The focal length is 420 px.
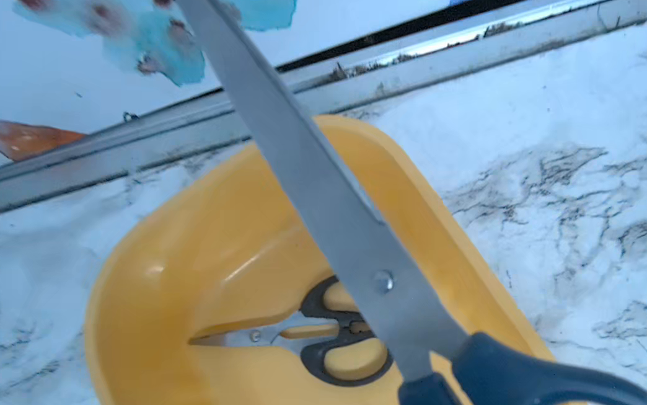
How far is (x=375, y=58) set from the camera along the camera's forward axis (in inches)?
12.27

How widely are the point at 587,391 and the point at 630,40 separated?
26.0cm

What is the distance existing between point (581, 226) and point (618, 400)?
0.566 feet

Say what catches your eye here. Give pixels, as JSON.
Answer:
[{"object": "blue-handled scissors", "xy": [350, 228]}]

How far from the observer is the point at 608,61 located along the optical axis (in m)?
0.245

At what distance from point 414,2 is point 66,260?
27.9 cm

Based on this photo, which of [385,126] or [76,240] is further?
[76,240]

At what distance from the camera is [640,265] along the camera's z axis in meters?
0.197

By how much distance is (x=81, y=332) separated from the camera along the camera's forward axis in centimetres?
28.0

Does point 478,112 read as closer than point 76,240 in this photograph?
Yes

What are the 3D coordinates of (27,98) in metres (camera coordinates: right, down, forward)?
(-0.183, -0.057, 0.322)

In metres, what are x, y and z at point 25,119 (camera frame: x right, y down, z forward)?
(-0.193, -0.047, 0.335)

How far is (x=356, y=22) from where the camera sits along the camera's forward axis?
1.014ft

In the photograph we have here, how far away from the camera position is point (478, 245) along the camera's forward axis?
22.6cm

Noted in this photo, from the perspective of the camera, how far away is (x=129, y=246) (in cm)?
21.1

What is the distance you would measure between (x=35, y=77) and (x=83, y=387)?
0.589 ft

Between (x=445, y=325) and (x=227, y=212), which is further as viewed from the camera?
(x=227, y=212)

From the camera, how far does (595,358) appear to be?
0.187 m
